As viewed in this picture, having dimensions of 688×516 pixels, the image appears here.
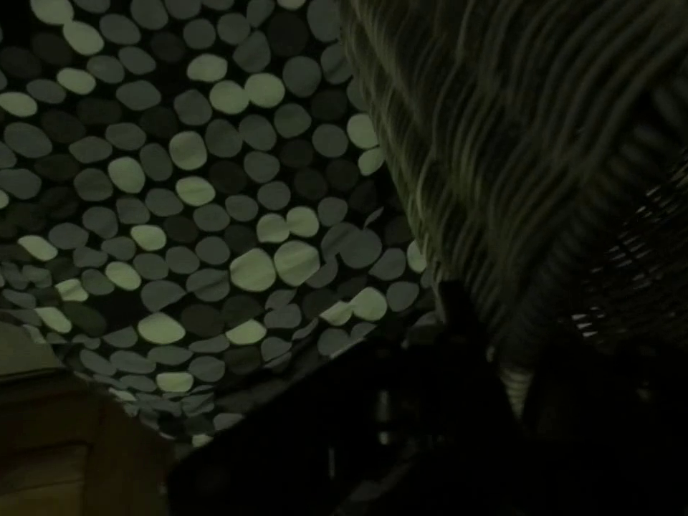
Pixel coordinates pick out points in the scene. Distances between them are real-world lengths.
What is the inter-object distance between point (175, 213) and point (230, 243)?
5.5 centimetres

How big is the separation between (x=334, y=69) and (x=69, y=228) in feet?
0.840

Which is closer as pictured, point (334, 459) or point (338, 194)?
point (334, 459)

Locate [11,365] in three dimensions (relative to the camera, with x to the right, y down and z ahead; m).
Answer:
(-1.098, 0.355, 1.818)

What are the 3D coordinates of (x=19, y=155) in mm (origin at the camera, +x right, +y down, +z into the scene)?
(-232, -73, 395)

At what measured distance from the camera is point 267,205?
45.7 centimetres

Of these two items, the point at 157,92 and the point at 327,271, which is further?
the point at 327,271

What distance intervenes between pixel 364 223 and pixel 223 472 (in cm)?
41.2

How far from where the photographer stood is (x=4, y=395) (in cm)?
185.5

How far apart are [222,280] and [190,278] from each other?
0.094 ft

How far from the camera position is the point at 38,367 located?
6.049ft

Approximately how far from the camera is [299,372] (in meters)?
0.638

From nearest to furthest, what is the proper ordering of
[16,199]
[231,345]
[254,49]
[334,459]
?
[334,459], [254,49], [16,199], [231,345]

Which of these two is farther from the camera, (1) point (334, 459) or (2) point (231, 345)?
(2) point (231, 345)

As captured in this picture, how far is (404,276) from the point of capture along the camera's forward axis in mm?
549

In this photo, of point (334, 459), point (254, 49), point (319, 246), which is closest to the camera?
point (334, 459)

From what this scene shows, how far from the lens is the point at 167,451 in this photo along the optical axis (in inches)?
82.25

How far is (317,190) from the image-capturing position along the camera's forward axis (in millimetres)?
455

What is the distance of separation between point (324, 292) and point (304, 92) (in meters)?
0.224

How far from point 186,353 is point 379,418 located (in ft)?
1.637

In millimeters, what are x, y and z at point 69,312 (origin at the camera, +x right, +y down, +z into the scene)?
(-272, 55, 543)

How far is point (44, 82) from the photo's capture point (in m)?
0.355

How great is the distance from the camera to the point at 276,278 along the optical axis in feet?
1.704
